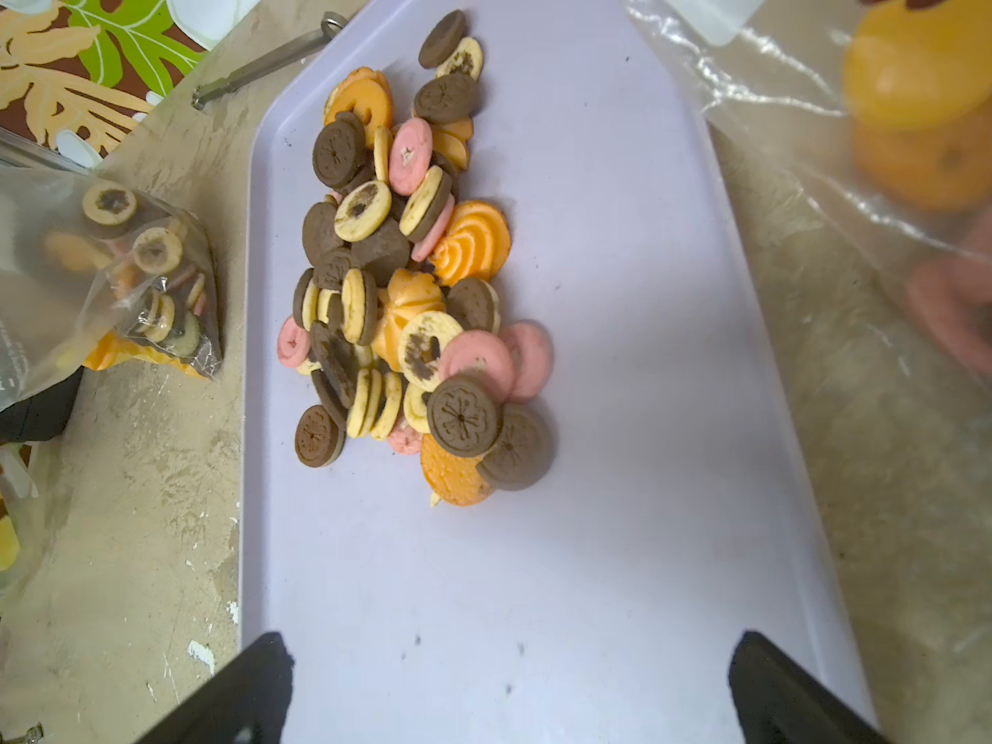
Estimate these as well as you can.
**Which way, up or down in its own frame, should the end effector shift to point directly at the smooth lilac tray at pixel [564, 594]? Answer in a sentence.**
Go down.

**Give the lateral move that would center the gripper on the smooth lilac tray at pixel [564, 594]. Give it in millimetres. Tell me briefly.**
Maybe 19 millimeters right.

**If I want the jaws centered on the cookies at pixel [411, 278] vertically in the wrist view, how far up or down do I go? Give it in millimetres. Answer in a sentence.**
Go 45 millimeters up.

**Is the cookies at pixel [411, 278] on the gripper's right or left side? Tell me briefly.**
Left.

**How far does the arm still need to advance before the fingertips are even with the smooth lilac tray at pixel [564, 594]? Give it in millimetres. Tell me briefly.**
Roughly 52 millimeters.

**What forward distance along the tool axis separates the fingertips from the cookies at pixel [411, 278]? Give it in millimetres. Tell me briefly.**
About 135 millimeters along the axis.

